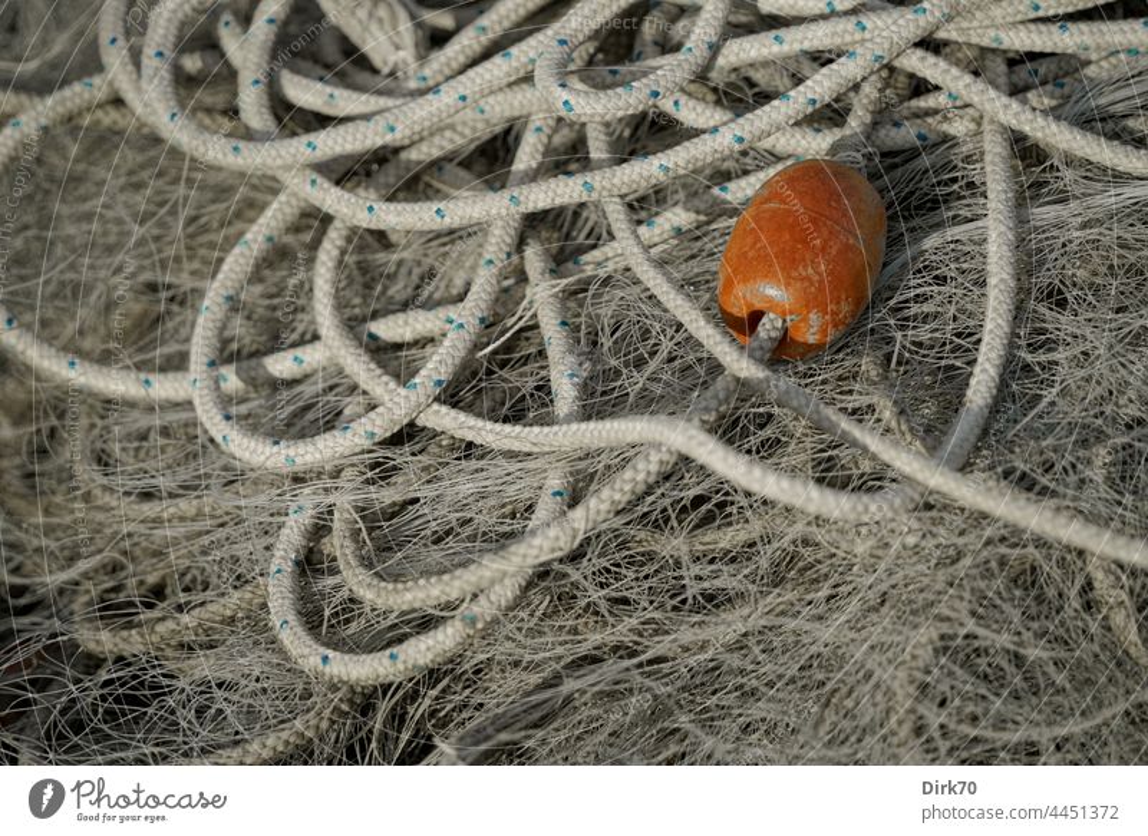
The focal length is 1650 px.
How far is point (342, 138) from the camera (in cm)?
80.1
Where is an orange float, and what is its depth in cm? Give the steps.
Location: (804, 255)
Edges: (746, 342), (848, 167)
Size in the image = sqrt((848 - 746)^2 + (342 - 167)^2) = 203 px
Actual size ≈ 9.0 cm
Distance = focal length * actual size / size in the image = 1650 * 9.0 / 203 = 73.2 cm
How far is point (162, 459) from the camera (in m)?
0.84
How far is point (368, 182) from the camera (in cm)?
83.7
